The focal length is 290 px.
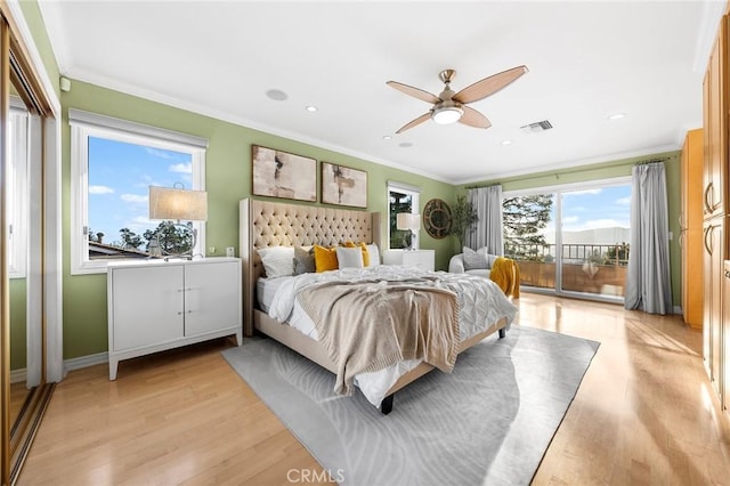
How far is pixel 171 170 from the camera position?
309 cm

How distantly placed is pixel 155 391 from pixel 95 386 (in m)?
0.51

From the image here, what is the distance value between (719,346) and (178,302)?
4.03 meters

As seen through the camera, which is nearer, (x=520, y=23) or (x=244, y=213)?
(x=520, y=23)

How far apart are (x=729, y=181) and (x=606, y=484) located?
187 centimetres

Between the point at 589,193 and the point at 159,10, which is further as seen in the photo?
the point at 589,193

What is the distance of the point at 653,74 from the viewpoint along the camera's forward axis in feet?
8.19

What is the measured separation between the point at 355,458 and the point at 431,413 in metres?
0.59

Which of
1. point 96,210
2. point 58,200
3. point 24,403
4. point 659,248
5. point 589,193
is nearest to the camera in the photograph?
point 24,403

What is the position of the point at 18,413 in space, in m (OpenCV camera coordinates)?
(-2.04, 1.01, 1.72)

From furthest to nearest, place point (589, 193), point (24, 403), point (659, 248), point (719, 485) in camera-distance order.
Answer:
point (589, 193) → point (659, 248) → point (24, 403) → point (719, 485)

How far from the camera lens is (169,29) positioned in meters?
2.04

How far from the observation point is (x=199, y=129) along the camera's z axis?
317 centimetres

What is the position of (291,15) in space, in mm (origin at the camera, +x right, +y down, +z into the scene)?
(-482, -1490, 1906)

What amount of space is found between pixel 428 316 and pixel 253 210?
234 cm

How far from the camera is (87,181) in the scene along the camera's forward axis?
2.61 metres

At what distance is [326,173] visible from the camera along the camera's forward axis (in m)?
4.30

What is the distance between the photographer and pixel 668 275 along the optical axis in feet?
14.2

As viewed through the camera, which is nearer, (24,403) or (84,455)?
(84,455)

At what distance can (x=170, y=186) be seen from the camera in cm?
306

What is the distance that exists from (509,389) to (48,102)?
3.87 m

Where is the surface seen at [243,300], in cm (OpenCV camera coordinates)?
(-136, 64, 326)

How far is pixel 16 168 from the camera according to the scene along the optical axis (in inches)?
73.6
